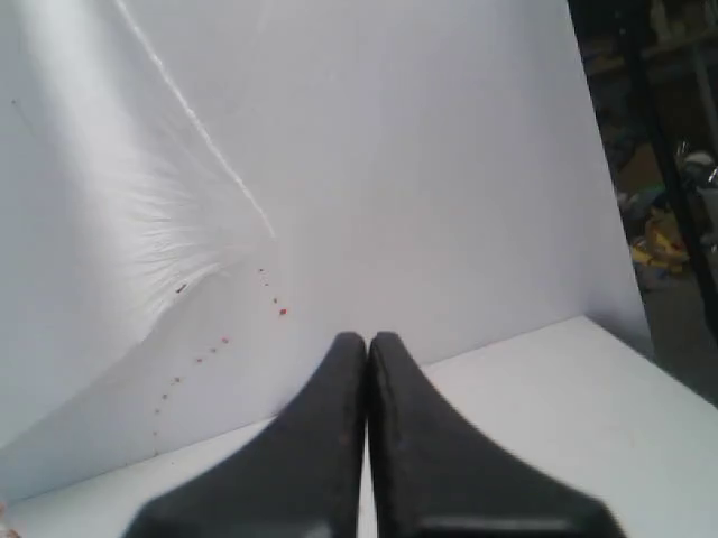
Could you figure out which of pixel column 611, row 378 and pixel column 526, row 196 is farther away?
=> Pixel column 526, row 196 is the farther one.
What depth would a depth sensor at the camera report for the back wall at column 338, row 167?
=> The camera is 67.3 cm from the back wall at column 338, row 167.
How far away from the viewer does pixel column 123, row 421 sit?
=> It's about 74.8 cm away.
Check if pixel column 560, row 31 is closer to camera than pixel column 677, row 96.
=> Yep
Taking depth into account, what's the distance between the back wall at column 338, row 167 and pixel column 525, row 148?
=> The distance is about 22.8 cm.
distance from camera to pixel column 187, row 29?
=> 62.8 cm or so.
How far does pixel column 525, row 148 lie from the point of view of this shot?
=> Maybe 67.2 cm.
